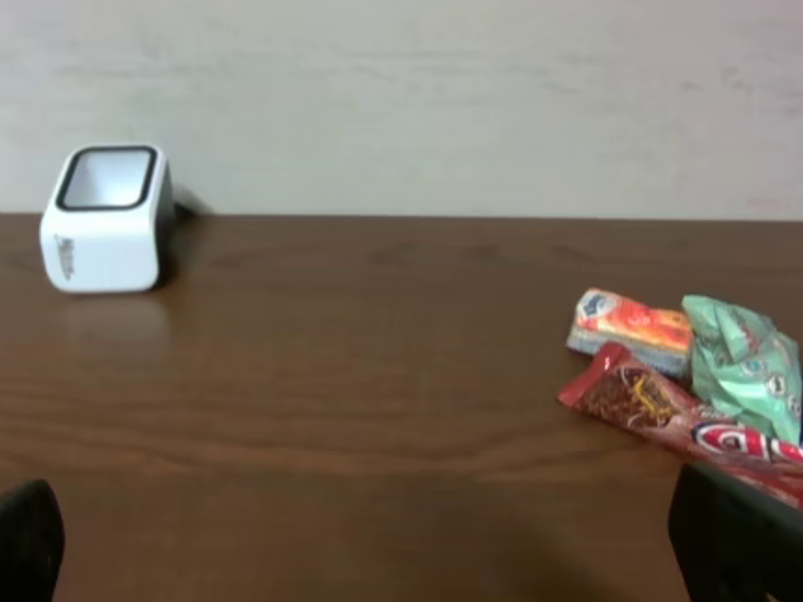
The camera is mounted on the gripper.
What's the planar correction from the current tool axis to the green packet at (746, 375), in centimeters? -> 21.8 right and 10.3 down
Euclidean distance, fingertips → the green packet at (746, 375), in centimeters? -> 32.6
